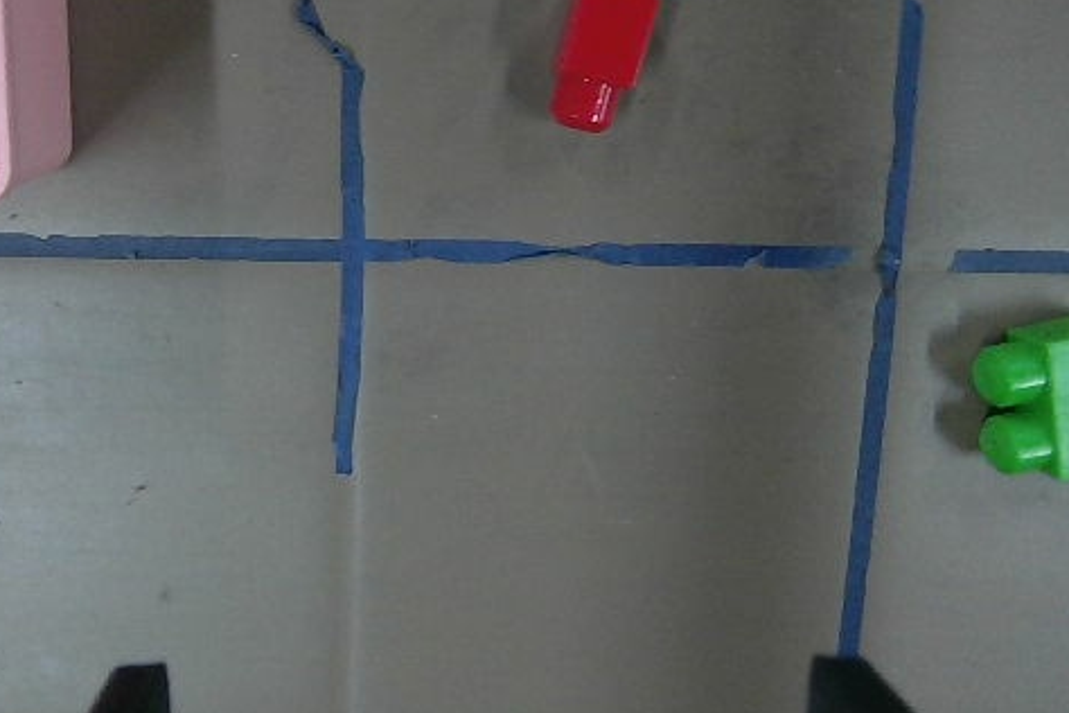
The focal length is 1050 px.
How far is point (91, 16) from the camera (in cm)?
44.0
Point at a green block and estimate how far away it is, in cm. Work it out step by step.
Location: (1056, 375)
Endpoints: (1047, 323), (1047, 470)
Span in pixels = 470 - 323 = 147 px
True span ~ 6.3 cm
Distance = focal length * true span / span in pixels = 1050 * 6.3 / 147 = 45.0 cm
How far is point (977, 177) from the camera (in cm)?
45.9
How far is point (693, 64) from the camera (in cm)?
44.8
